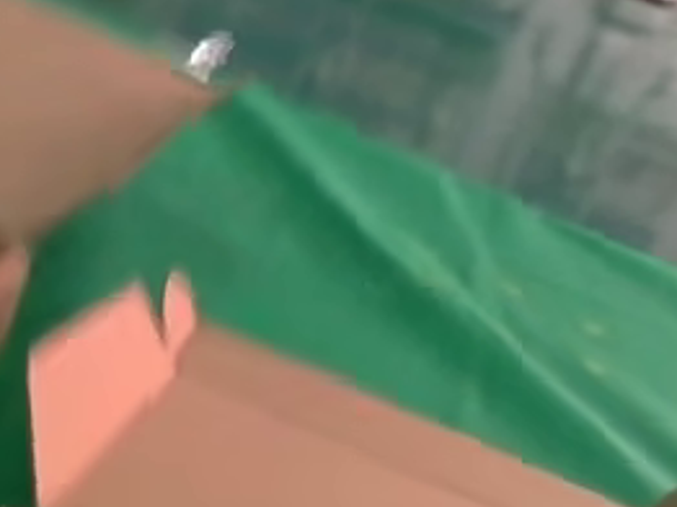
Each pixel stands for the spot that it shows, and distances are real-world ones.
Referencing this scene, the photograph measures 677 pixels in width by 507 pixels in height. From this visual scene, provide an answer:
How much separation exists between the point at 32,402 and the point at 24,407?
95 mm

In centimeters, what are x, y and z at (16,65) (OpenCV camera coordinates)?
(-19.9, -11.6, 60.8)

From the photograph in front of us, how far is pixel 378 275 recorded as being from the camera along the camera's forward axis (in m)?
0.647

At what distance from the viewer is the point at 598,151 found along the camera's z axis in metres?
3.241

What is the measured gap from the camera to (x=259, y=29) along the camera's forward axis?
3.206 meters

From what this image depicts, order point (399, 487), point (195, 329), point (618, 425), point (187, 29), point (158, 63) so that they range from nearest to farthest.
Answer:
point (399, 487)
point (195, 329)
point (618, 425)
point (158, 63)
point (187, 29)

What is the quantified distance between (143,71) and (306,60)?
8.246ft

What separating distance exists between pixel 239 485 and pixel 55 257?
0.185 meters

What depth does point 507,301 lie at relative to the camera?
0.685m

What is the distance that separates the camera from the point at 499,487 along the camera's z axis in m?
0.504

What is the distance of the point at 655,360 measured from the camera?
69.0 centimetres

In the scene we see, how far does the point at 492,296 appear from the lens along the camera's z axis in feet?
2.231

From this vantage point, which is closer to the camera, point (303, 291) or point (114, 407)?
point (114, 407)

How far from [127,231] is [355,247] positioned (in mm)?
155

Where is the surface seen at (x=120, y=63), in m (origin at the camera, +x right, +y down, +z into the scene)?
(-0.144, -0.125, 0.656)

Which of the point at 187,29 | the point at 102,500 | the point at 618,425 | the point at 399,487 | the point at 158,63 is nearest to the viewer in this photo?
the point at 102,500

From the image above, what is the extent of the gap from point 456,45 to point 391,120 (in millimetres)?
883

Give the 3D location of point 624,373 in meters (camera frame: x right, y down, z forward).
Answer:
(0.176, 0.075, 0.661)

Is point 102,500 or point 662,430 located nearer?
point 102,500

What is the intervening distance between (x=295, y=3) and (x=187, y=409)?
320.6 centimetres

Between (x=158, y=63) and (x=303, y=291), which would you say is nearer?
(x=303, y=291)

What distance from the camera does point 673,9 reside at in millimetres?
5103

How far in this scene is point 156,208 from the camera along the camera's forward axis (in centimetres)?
62.6
